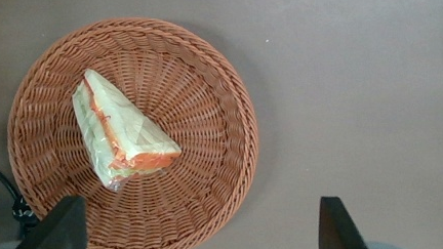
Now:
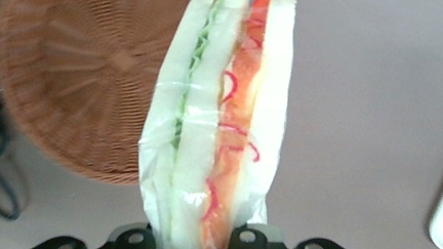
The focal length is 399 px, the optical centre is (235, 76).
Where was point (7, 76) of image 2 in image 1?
[34, 196]
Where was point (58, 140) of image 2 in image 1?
[104, 238]
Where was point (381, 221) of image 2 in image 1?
[428, 185]
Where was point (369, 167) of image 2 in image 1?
[394, 140]
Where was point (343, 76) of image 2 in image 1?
[335, 69]
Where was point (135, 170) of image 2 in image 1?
[189, 233]
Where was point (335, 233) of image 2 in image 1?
[393, 214]
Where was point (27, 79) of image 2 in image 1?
[54, 191]
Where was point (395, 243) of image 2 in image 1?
out of view
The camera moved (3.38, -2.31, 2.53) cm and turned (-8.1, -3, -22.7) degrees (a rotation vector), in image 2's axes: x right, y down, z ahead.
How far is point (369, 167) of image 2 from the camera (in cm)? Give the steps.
Same point in image 1: (394, 140)
Lens distortion: small
Without the rotation = (394, 140) rotated by (8.1, 3, 22.7) degrees = (388, 145)
Disparity in y = 145 − 167 = -22 px
Pixels from centre = 145 − 76 = 69 px
Depth = (focal length × move down − pixels from centre × move ahead) ÷ disparity = (399 × (-2.31) − 69 × 2.53) ÷ (-22) = (-921.69 − 174.57) ÷ (-22) = -1096.26 ÷ (-22) = 49.8 cm
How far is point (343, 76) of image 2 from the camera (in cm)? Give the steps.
Same point in image 1: (335, 69)
Lens distortion: small
Without the rotation = (335, 69) rotated by (8.1, 3, 22.7) degrees = (364, 57)
Disparity in x = 364 − 343 = 21 px
Pixels from centre = 364 − 235 = 129 px
Depth = (focal length × move right − pixels from centre × move ahead) ÷ disparity = (399 × 3.38 − 129 × 2.53) ÷ 21 = (1348.62 − 326.37) ÷ 21 = 1022.25 ÷ 21 = 48.7 cm
